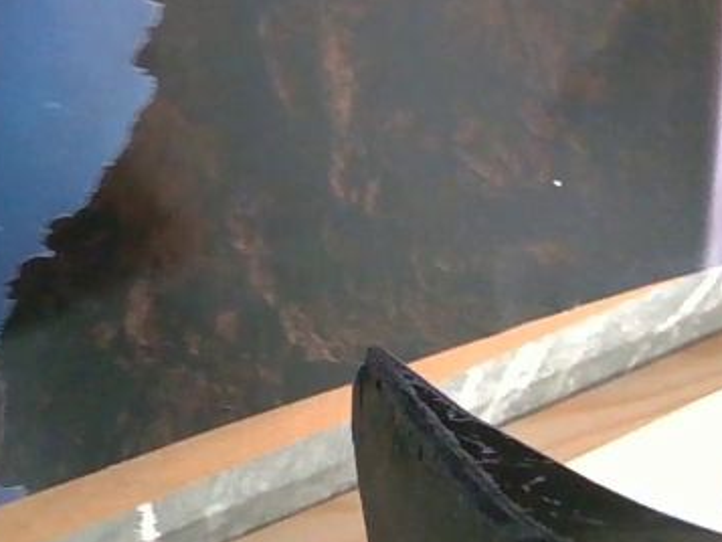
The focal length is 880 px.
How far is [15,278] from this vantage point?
0.460 feet

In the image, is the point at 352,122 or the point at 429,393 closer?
the point at 429,393

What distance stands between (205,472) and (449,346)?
67mm

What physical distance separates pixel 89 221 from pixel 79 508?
62mm

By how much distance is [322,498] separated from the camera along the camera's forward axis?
21.6cm

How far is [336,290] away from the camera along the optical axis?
18.6 centimetres

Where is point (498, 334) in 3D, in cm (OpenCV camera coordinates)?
(3.3, 1.6, 22.6)

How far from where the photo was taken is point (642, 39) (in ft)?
0.70

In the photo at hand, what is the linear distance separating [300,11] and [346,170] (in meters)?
0.03

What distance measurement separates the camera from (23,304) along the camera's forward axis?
0.14 m

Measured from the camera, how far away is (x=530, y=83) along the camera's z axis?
197 millimetres

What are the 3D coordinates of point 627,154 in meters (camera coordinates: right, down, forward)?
(0.064, -0.029, 0.227)

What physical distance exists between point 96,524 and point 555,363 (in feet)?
0.44

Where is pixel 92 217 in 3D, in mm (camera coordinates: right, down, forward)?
(-46, -9, 145)

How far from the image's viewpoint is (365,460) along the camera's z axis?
13.6 centimetres

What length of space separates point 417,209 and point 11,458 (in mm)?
97

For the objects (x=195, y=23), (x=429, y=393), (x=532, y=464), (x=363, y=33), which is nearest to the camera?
(x=532, y=464)

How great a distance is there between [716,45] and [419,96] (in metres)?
0.09

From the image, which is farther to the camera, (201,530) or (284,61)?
(201,530)

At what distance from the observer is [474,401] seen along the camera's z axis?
0.780ft

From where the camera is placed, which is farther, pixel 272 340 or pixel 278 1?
pixel 272 340

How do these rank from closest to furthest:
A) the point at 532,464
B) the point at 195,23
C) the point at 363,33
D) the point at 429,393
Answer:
the point at 532,464 < the point at 429,393 < the point at 195,23 < the point at 363,33

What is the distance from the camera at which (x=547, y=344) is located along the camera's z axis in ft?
0.81
